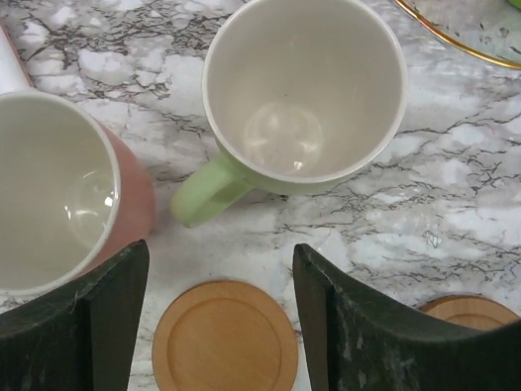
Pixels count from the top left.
Which side of the pale-green mug is its near side to the gripper, right or left, as the camera sees it? Return JSON.
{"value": "left"}
In the camera's view, which direction should the gripper travel to reach the pale-green mug, right or left? Return JSON.
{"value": "right"}
